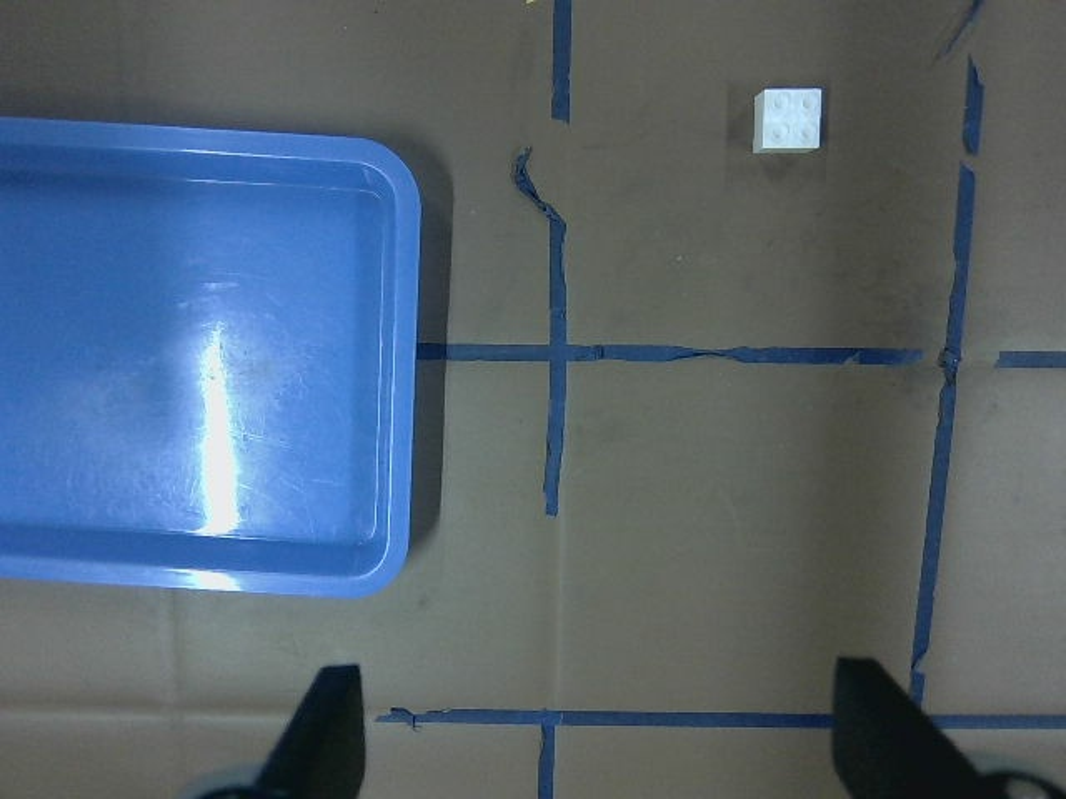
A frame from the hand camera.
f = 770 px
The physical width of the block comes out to 1.4 inches.
